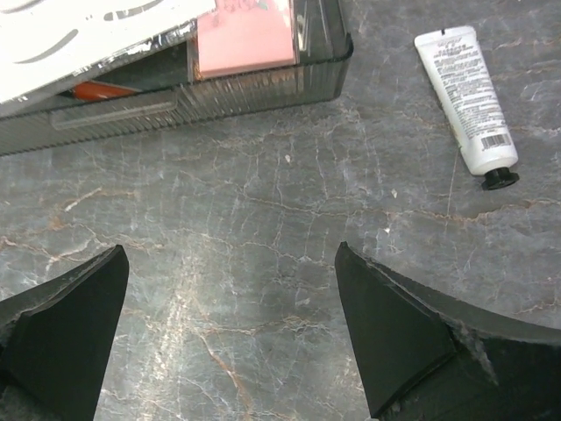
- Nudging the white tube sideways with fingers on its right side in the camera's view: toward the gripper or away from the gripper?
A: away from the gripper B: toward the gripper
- B
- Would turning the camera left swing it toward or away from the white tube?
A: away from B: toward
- A
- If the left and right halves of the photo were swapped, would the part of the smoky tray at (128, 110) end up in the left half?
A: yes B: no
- B
